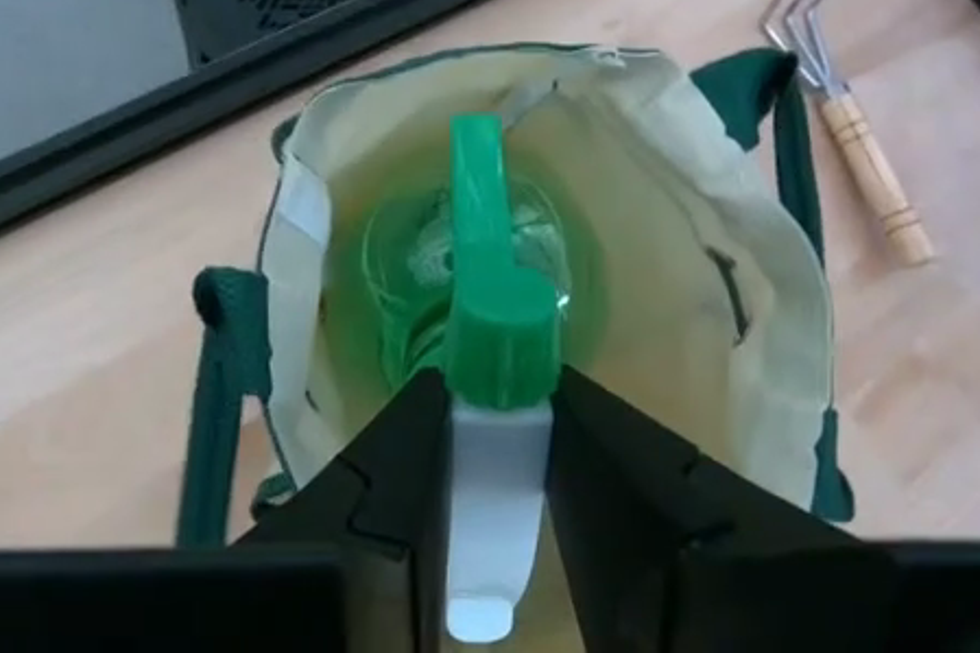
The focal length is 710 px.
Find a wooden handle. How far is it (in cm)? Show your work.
Location: (847, 127)
Edges: (834, 99), (921, 263)
Apparent size = √((921 − 834)² + (263 − 99)²) = 186 px
Real size ≈ 9.1 cm
Distance = focal length × real size / apparent size = 710 × 9.1 / 186 = 34.7 cm
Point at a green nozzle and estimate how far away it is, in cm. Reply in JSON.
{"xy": [505, 313], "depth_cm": 8.8}
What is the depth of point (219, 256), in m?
0.288
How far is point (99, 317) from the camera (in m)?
0.274
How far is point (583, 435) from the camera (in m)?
0.081
